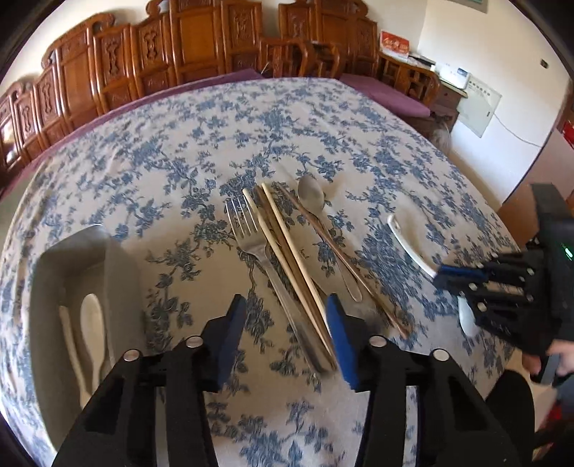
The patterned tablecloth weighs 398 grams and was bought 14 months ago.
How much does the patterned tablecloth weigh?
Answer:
The patterned tablecloth weighs 398 grams.
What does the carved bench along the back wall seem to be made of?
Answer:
The bench seems to be made of wood.
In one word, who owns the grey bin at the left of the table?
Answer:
Unknown
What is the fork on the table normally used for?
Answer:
It is normally used for picking up food and eating it.
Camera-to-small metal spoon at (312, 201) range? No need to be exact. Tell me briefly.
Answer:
About 24 centimetres from the camera.
